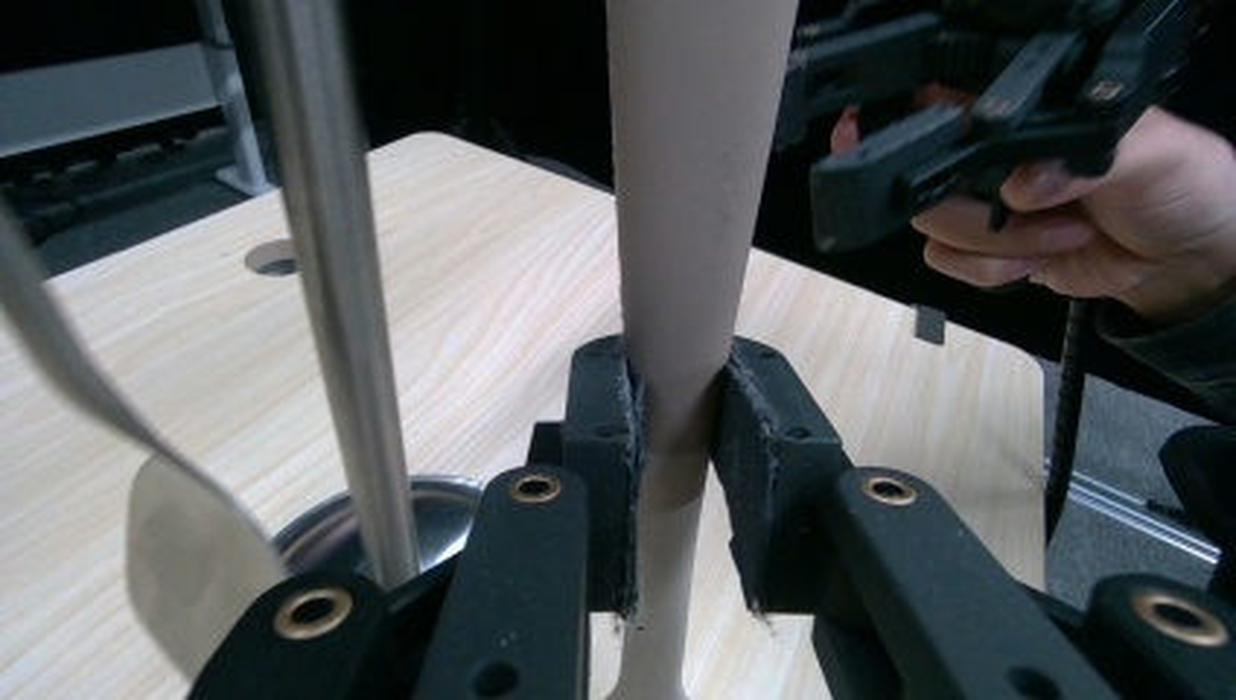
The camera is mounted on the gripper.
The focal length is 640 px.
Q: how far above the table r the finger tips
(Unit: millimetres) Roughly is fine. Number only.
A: 197
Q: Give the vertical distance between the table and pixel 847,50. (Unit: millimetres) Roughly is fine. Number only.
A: 227
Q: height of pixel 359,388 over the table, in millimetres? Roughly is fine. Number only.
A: 148
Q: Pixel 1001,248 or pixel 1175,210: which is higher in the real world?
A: pixel 1175,210
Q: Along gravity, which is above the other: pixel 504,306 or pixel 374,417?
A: pixel 374,417
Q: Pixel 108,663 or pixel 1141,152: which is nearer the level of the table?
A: pixel 108,663
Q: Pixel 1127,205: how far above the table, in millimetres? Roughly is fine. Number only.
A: 196
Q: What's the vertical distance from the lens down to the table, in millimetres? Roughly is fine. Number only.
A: 275
